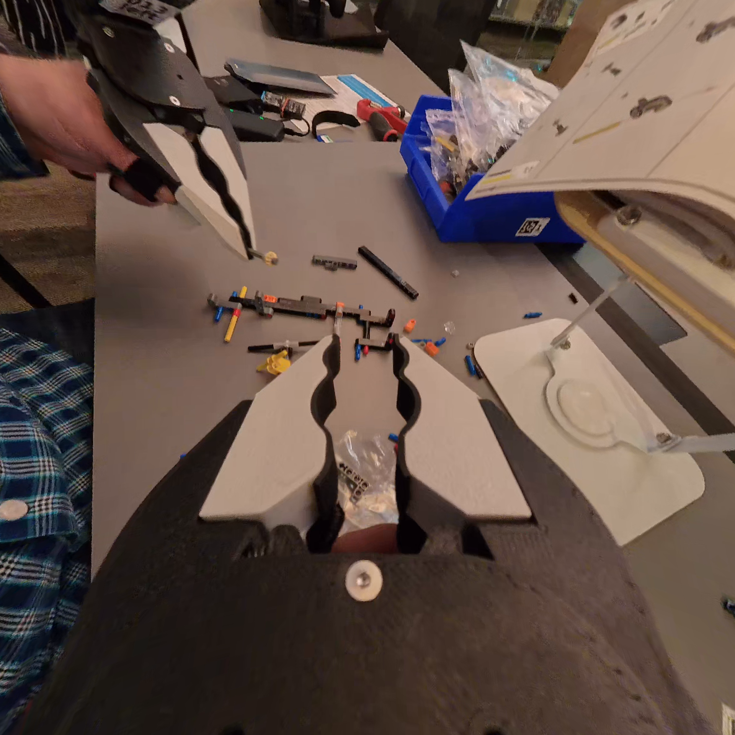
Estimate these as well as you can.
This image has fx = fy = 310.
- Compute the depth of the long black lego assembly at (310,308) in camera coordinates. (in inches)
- 13.2in.
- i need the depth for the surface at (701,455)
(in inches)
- 12.9in.
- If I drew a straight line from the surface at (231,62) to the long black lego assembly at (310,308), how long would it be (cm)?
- 62.5cm.
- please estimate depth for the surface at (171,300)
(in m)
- 0.318m.
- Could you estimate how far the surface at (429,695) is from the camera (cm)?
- 3.9cm.
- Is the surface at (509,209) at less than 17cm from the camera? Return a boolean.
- False
